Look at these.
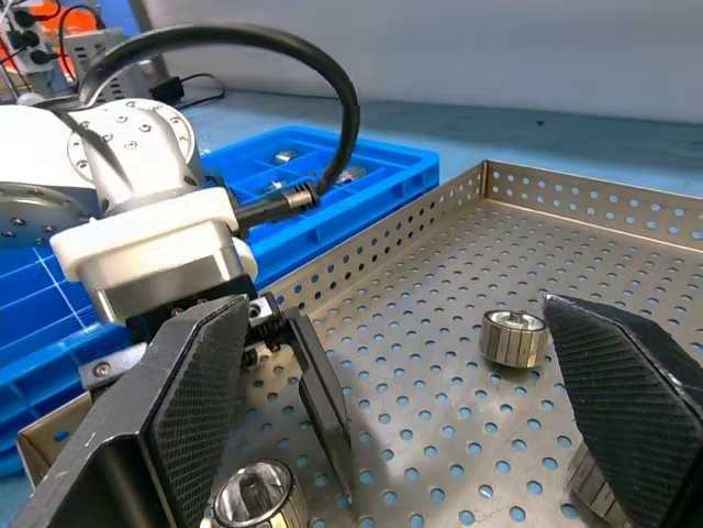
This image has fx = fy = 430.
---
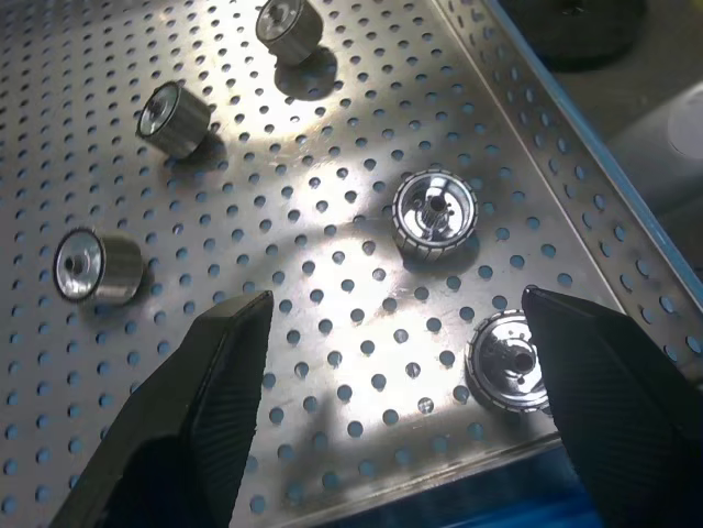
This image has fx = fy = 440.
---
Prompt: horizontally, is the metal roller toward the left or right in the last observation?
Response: left

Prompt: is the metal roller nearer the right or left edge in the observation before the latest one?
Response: right

